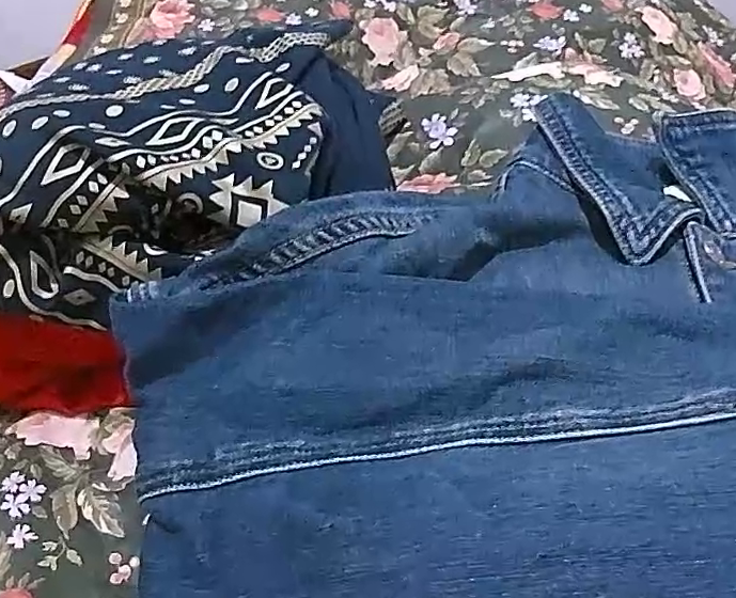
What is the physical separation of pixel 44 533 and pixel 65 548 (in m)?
0.012

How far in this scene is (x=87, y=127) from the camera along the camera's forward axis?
25.3cm

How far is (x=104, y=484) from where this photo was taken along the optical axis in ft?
0.905

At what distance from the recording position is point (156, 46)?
366 mm

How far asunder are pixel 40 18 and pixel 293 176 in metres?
1.442

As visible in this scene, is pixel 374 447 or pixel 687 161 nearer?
pixel 374 447

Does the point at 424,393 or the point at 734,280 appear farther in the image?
the point at 734,280

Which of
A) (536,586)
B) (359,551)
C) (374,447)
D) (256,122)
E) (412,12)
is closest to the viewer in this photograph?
(536,586)

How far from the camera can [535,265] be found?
0.278 metres

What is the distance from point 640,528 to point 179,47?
34.8cm

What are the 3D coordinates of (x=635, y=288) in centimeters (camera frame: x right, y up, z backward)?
(11.2, 0.7, -26.4)

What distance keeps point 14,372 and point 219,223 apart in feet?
0.456

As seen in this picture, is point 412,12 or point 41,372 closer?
point 41,372

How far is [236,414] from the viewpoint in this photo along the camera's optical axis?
0.244 metres

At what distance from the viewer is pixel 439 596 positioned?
0.530 feet

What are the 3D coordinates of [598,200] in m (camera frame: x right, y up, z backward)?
(0.103, 0.048, -0.287)

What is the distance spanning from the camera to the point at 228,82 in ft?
1.038

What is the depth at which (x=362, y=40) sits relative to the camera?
55.3 cm

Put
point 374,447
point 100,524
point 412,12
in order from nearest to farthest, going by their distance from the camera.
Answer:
point 374,447, point 100,524, point 412,12

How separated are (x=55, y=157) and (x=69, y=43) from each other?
0.371 m

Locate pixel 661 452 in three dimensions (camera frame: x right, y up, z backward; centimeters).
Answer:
(9.4, -4.8, -19.2)

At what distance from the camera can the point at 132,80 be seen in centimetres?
31.6

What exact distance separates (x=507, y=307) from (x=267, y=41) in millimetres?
226
